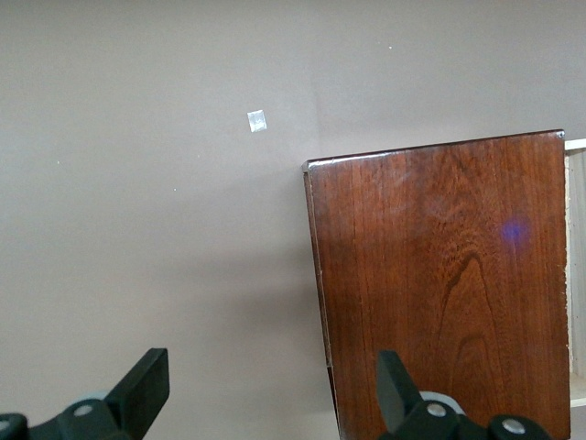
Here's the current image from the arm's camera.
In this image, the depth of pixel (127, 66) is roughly 52.7 cm.
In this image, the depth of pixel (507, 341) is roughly 37.8 cm.
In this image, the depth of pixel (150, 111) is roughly 53.7 cm.
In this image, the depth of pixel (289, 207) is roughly 56.2 cm.
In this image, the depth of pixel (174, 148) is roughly 54.5 cm.
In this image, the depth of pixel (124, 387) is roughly 11.9 cm.
